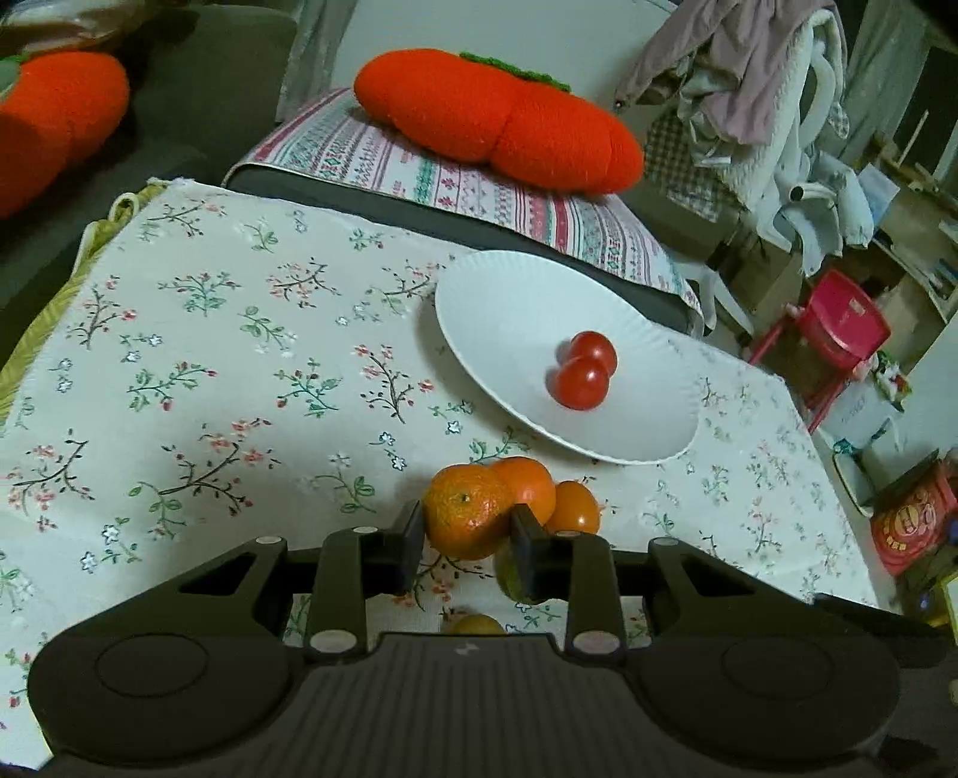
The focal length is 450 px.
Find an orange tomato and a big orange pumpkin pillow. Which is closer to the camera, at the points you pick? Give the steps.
Orange tomato: at (527, 476), depth: about 21.4 cm
Big orange pumpkin pillow: at (470, 112), depth: about 35.9 cm
Depths: 21.4 < 35.9
Closer: orange tomato
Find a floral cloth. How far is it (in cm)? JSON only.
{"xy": [251, 368], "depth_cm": 23.9}
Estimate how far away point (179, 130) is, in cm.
34.3
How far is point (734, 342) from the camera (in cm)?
139.6
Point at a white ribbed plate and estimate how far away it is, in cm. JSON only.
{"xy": [507, 309], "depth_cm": 34.0}
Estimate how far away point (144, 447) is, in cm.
18.1
